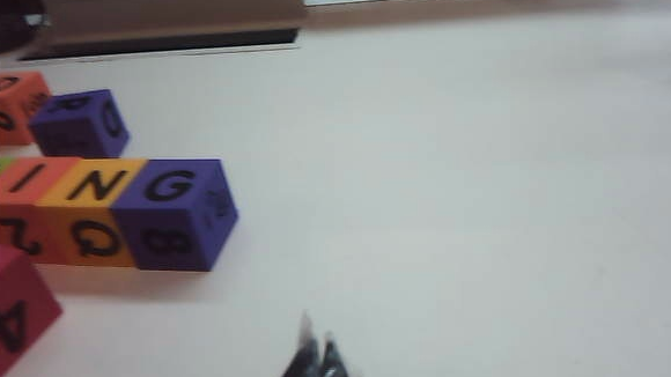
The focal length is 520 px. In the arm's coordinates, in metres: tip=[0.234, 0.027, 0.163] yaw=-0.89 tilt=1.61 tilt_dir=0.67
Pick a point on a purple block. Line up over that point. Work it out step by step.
Purple block: pixel (175, 214)
Spot straight below the gripper: below the picture
Offset right in the picture ~ -0.118 m
Offset up in the picture ~ 0.182 m
Picture right, in the arm's axes = (cos(yaw), sin(yaw)) = (cos(-0.89), sin(-0.89)) = (0.629, -0.777)
Picture up, in the arm's axes = (-sin(yaw), cos(yaw)) = (0.777, 0.629)
Move = offset right * picture right + offset up * picture up = -0.118 * (0.629, -0.777) + 0.182 * (0.777, 0.629) = (0.067, 0.206) m
Target = tip + move = (0.234, 0.027) + (0.067, 0.206) = (0.301, 0.233) m
Length of the move = sqrt(0.067**2 + 0.206**2) = 0.217 m
Lined up already (within 0.02 m)? 0.217 >= 0.02, so no
